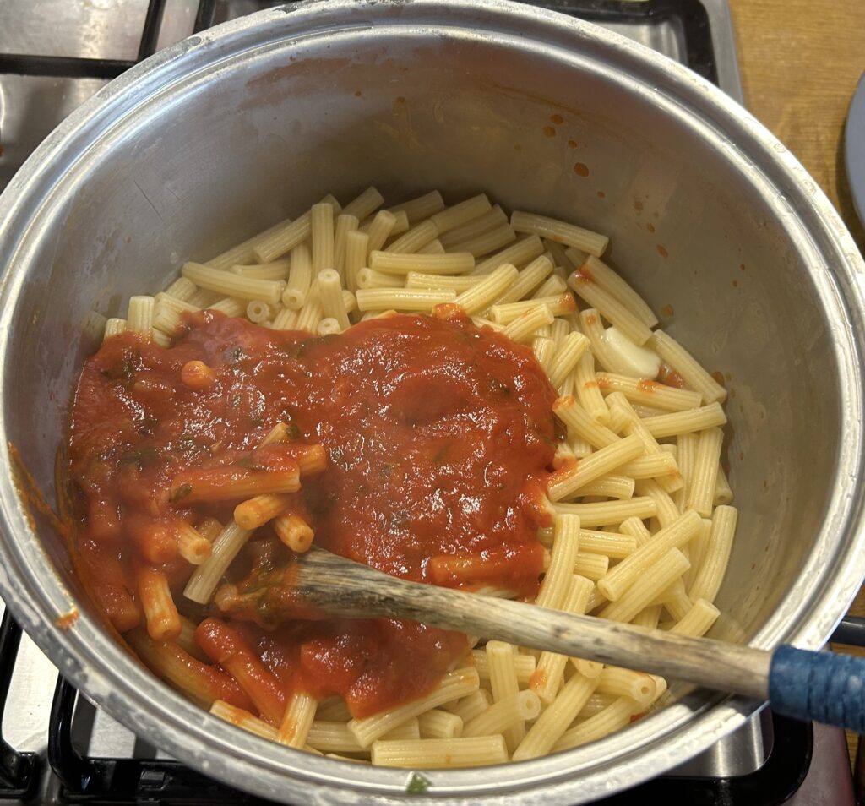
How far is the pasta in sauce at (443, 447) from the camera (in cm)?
33.5
